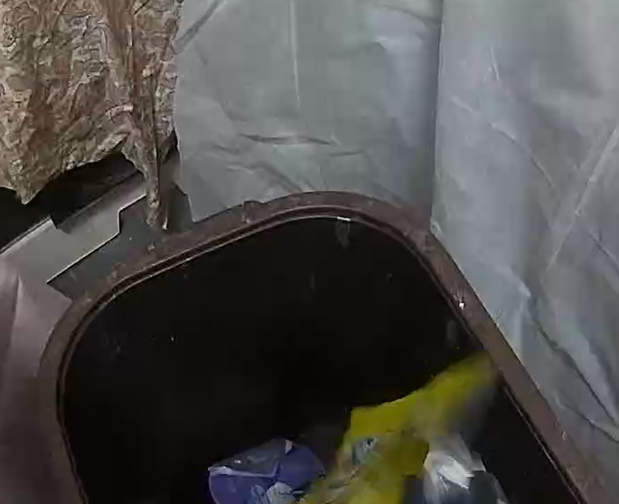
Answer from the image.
(1) So how far away from us is the spot at pixel (x=62, y=232) in this picture in metres?
Solution: 0.890
(2) How far does the camera sit from the spot at pixel (x=539, y=110) in metres?
Solution: 0.274
(3) How far is the spot at pixel (x=93, y=59) from me, looking through this camera in metres?
Solution: 0.677
